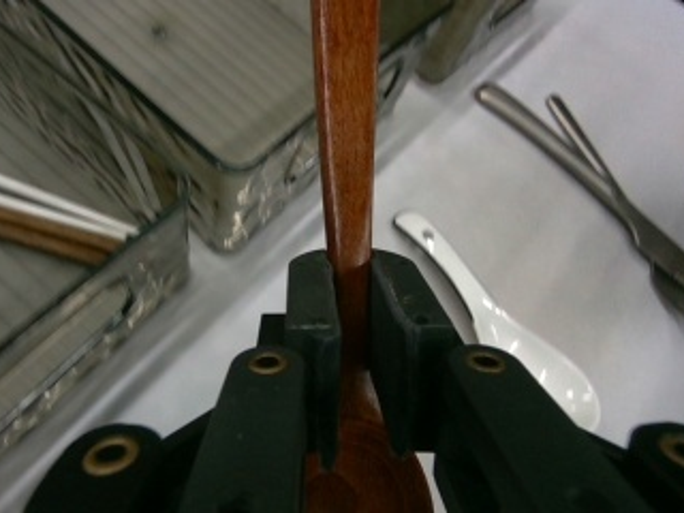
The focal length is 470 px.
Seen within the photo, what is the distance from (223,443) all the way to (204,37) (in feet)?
0.900

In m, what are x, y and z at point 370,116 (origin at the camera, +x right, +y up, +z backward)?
(0.005, 0.026, -0.087)

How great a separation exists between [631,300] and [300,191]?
0.662ft

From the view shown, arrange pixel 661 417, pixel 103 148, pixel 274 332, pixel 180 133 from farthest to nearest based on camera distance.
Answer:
1. pixel 661 417
2. pixel 103 148
3. pixel 180 133
4. pixel 274 332

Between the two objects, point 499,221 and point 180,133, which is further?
point 499,221

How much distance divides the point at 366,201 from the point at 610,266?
0.249 metres

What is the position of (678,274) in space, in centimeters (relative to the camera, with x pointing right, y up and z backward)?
(19.8, -1.1, -28.6)

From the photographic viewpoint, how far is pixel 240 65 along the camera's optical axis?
270mm

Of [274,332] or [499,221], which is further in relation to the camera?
[499,221]

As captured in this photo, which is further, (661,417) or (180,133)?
(661,417)

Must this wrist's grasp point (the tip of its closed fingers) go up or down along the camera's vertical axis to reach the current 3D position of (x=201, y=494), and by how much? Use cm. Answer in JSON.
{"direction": "down", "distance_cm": 1.7}

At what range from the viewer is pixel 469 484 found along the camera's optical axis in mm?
66

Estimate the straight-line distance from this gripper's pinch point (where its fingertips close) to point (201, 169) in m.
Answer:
0.079

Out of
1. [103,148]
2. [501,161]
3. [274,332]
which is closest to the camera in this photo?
[274,332]

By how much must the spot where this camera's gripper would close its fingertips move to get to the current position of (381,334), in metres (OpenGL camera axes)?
(0.006, -0.007, 0.027)

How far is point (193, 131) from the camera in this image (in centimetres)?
24.2

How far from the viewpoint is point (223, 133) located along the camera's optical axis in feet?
0.812

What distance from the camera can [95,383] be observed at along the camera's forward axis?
0.602 feet

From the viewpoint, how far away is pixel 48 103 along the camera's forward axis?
183mm

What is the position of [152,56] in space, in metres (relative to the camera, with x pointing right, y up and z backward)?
(-0.108, 0.114, -0.255)

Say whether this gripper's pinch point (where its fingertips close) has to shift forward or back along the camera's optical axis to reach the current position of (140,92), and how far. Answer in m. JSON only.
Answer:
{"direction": "forward", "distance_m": 0.041}

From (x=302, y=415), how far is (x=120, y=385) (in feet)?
0.514

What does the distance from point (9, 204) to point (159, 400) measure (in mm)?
110

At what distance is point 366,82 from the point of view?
0.278 ft

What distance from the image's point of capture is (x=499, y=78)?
12.90 inches

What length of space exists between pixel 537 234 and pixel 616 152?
104 mm

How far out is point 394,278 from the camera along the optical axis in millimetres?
89
